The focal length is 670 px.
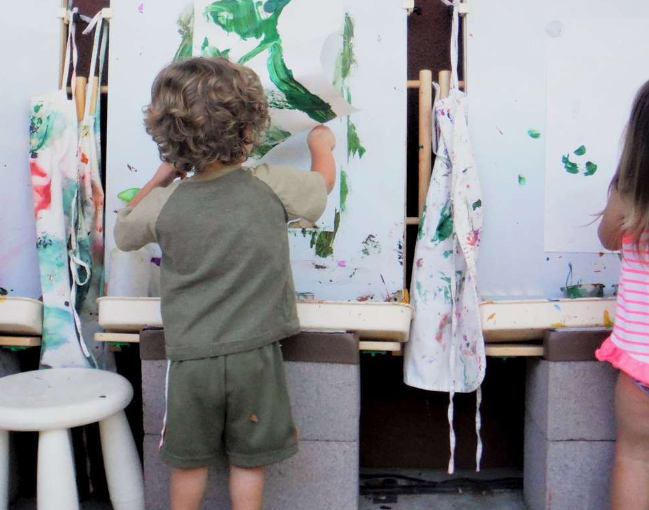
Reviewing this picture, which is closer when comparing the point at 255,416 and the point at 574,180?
the point at 255,416

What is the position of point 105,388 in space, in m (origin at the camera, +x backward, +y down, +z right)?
(-1.44, 0.29, -0.48)

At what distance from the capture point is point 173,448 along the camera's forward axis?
4.31 ft

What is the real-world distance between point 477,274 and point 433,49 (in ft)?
2.09

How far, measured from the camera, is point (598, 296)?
1.70m

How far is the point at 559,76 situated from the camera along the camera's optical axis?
174 cm

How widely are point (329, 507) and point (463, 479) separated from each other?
20.0 inches

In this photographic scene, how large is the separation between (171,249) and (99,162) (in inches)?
24.2

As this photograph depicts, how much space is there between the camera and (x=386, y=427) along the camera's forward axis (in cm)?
194

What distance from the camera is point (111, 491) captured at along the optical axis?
154 centimetres

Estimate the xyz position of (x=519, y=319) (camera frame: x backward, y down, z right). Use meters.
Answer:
(-1.54, 0.14, 0.43)

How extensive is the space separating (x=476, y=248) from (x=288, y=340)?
520 millimetres

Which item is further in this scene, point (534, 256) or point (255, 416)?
point (534, 256)

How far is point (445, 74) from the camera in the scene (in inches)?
67.1

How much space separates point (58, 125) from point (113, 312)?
1.79 ft

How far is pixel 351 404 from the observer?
1.51 metres

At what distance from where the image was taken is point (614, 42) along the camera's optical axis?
5.72ft

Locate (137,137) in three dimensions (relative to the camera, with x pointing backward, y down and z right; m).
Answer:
(-1.72, -0.31, -0.49)

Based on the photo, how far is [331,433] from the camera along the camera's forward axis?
1.52 meters

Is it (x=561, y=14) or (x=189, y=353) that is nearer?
(x=189, y=353)

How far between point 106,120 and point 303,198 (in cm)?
82
